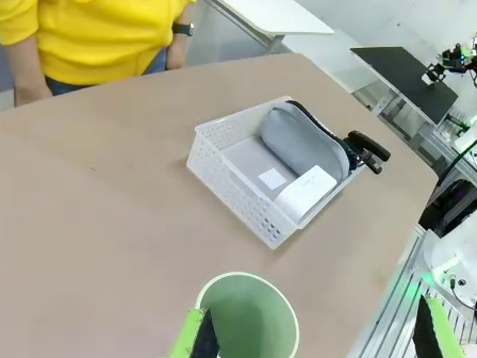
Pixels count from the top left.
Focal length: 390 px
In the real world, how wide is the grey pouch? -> 0.099 m.
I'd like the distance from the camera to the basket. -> 0.683 m.
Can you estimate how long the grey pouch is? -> 0.183 m.
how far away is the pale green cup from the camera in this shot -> 0.342 m.
